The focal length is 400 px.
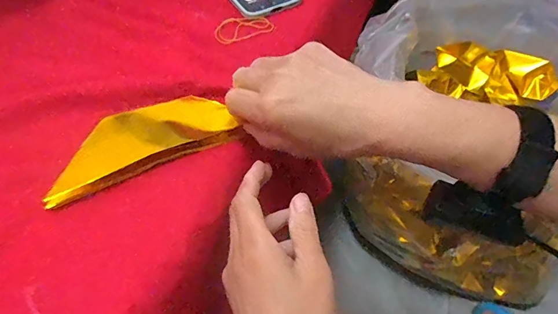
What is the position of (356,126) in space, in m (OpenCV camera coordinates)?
(0.052, -0.020, 0.264)

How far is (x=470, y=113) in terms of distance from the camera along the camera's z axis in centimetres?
26.8

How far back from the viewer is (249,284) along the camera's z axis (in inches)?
9.82

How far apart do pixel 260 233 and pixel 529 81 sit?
0.629 m

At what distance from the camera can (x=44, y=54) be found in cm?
35.5

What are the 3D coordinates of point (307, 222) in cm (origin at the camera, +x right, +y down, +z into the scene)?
(1.9, 4.4, 26.7)

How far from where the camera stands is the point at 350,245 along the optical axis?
2.820 ft

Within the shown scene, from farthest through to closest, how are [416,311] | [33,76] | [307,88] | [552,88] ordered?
[416,311] → [552,88] → [33,76] → [307,88]

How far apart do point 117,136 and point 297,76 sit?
0.145 m

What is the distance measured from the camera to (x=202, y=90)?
361mm

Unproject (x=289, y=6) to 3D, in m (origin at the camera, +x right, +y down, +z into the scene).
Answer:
(0.011, -0.170, 0.446)

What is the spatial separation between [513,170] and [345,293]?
59.9 cm

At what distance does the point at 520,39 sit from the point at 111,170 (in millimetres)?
741

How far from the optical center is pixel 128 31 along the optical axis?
389 millimetres

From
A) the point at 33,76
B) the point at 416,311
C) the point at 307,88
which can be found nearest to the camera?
the point at 307,88

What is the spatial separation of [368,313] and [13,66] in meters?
0.708

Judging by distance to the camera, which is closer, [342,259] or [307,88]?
[307,88]

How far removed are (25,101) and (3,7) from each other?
0.354 feet

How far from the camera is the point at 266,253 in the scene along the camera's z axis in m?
0.252

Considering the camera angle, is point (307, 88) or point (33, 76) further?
point (33, 76)

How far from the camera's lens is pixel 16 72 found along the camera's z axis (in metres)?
0.340

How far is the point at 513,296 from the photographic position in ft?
2.500
